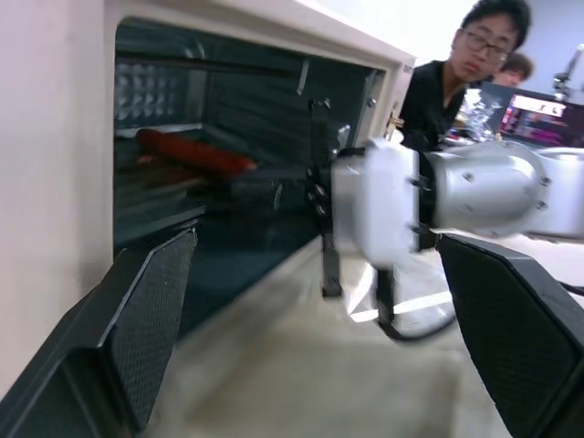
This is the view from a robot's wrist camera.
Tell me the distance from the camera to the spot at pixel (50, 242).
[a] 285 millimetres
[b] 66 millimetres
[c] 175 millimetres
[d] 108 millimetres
[d] 108 millimetres
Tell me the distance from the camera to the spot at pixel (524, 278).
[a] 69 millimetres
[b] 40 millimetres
[a] 69 millimetres
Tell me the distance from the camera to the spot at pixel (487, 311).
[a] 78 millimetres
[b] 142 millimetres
[a] 78 millimetres
